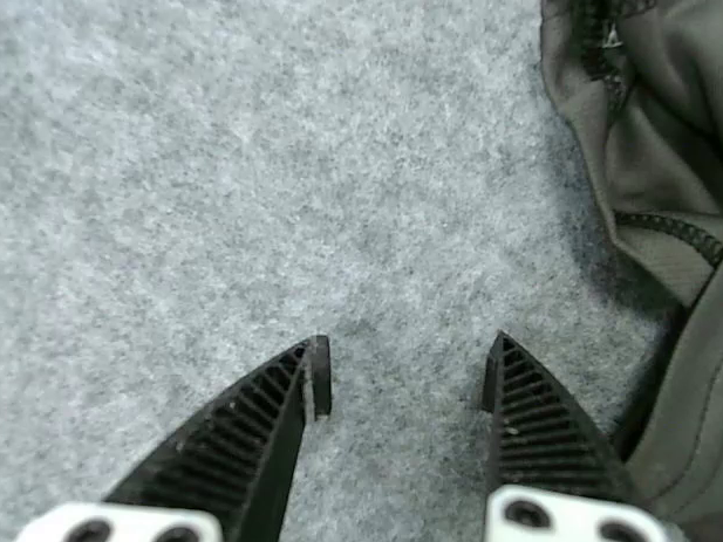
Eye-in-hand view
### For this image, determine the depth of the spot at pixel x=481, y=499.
13.4 cm

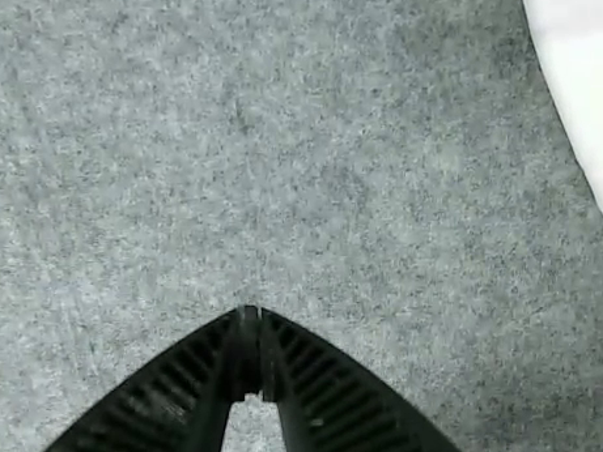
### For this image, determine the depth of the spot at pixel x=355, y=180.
22.5 cm

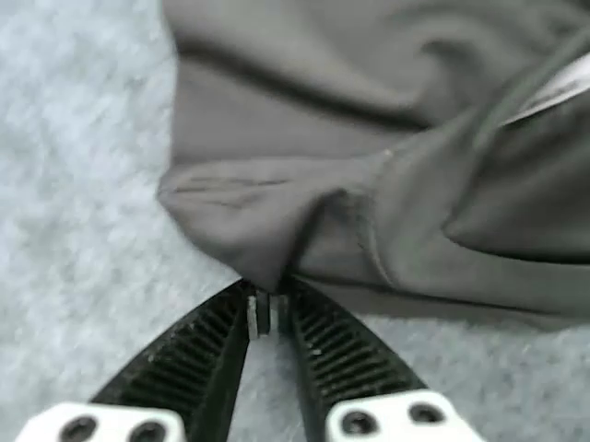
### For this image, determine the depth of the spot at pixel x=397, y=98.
10.4 cm

